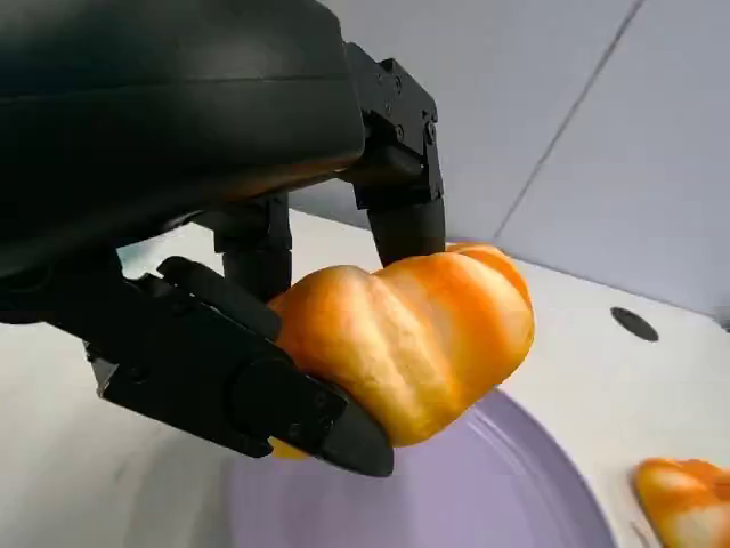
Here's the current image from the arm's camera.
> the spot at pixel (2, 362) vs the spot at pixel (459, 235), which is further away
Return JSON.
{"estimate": "spot at pixel (459, 235)"}
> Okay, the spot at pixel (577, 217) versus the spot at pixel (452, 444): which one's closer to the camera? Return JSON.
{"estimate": "spot at pixel (452, 444)"}
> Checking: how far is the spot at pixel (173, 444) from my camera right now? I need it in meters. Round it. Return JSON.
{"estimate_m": 0.22}
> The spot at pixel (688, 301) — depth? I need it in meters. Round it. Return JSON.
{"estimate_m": 0.55}
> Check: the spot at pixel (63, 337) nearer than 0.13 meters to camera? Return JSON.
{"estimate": false}
